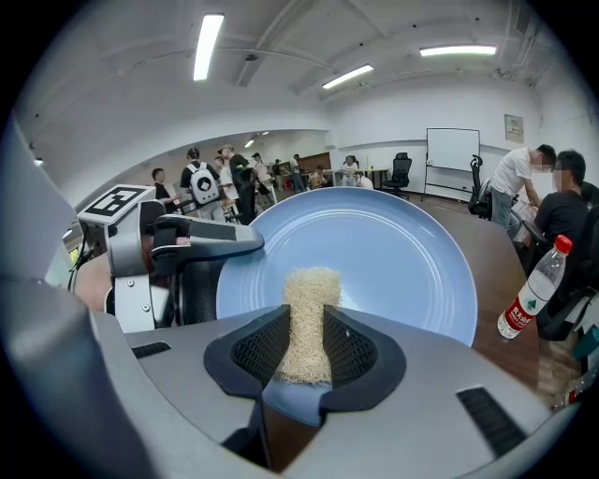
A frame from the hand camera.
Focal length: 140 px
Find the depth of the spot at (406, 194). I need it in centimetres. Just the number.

307.1

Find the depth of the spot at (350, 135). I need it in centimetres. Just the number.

371.6

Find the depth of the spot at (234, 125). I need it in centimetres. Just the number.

241.4

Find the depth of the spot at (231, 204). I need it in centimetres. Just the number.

210.3

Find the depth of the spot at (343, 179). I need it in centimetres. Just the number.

402.9

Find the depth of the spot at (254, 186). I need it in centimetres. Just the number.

145.7

